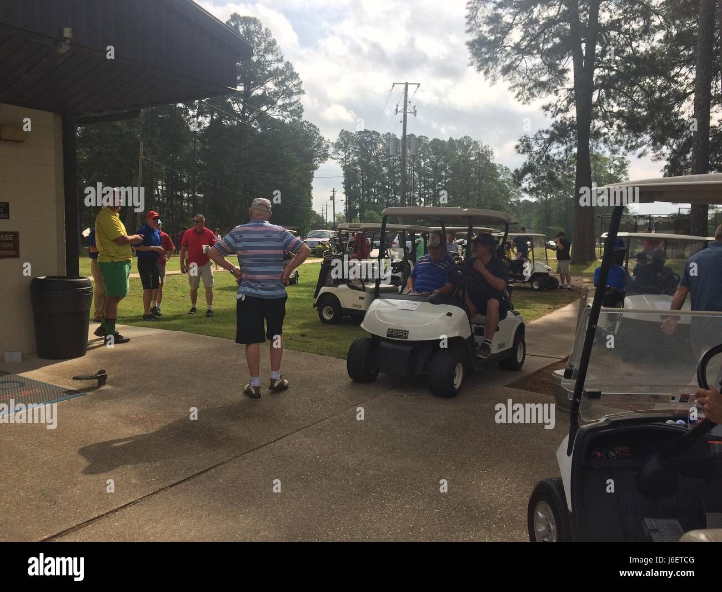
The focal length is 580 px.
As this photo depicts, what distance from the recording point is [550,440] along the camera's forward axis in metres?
4.56

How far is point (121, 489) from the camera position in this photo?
3.55 meters

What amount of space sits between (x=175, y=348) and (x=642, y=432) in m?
6.05

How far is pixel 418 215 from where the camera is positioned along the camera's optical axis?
6.00 m

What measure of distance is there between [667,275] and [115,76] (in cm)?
712

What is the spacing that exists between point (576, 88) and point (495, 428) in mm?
21201

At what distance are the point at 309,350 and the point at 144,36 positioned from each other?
419 cm

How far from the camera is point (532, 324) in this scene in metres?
10.7

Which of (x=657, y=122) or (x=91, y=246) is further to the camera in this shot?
(x=657, y=122)

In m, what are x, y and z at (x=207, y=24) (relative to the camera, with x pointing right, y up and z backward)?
(-1.88, 3.32, -7.08)

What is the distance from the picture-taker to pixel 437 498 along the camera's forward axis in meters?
3.51

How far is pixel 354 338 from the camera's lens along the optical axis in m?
8.74

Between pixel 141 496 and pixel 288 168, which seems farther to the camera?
pixel 288 168

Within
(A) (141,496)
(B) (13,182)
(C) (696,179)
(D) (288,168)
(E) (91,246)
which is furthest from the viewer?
(D) (288,168)

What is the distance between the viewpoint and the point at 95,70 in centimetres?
658

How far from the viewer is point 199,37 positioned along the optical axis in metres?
7.06

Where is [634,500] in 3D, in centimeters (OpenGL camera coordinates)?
(120, -89, -253)

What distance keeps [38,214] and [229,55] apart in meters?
3.12

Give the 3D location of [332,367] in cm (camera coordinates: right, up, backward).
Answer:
(-33, -83, -673)

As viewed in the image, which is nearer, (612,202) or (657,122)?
(612,202)

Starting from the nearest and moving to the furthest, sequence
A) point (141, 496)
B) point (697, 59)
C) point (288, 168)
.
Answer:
point (141, 496) → point (697, 59) → point (288, 168)

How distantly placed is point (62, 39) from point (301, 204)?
55.3m

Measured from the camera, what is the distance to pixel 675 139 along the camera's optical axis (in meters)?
20.7
